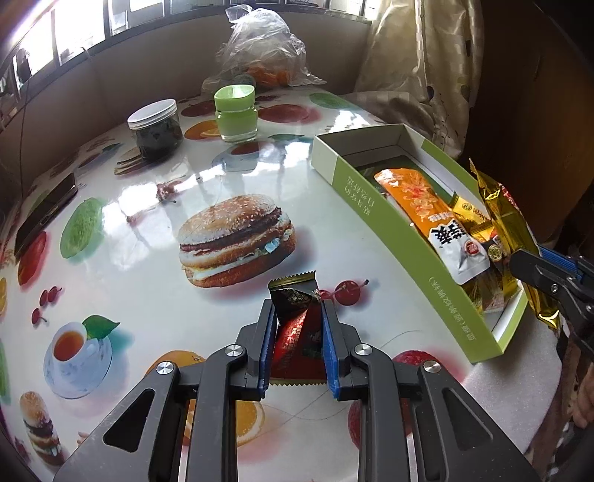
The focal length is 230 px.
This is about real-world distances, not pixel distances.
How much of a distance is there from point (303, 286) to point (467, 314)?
11.6 centimetres

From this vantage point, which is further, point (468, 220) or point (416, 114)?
point (416, 114)

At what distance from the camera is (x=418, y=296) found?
0.154m

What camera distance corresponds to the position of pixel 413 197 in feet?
0.536

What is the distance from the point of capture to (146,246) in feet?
0.544

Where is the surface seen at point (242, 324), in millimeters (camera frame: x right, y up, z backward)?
(-34, -49, -138)

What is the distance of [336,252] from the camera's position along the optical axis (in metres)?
0.173

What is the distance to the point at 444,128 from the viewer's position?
463 mm

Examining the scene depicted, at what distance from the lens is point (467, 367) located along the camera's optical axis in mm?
121

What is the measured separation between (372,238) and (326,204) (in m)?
0.051

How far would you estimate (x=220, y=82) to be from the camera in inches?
13.28

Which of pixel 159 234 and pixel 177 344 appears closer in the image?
pixel 177 344

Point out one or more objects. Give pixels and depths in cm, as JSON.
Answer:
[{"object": "bench", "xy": [148, 230], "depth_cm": 17.6}]

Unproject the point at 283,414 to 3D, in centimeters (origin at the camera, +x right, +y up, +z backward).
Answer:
(-0.7, -9.7, -10.8)

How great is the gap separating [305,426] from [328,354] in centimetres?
6.4

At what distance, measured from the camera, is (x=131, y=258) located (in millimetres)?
159

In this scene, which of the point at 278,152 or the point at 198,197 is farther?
the point at 278,152

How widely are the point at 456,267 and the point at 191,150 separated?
0.300 m
